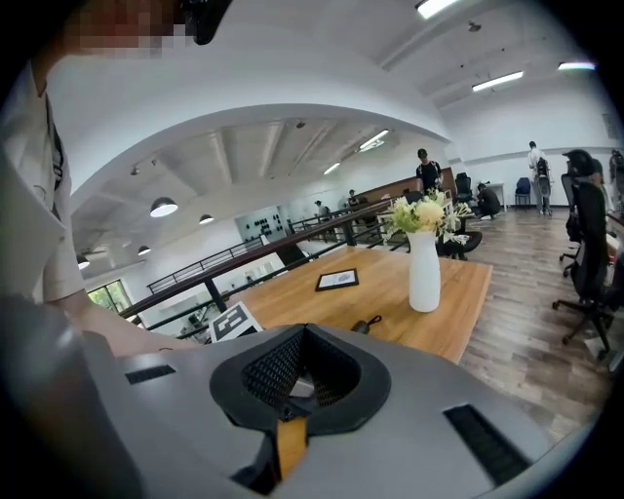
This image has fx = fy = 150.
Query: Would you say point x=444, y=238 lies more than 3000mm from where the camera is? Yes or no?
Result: No
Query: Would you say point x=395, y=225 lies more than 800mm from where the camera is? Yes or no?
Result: No
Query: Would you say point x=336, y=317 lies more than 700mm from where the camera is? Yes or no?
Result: No
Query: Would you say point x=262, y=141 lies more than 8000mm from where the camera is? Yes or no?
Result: No
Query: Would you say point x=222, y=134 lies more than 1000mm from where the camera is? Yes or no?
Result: Yes
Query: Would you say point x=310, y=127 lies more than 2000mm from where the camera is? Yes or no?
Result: Yes
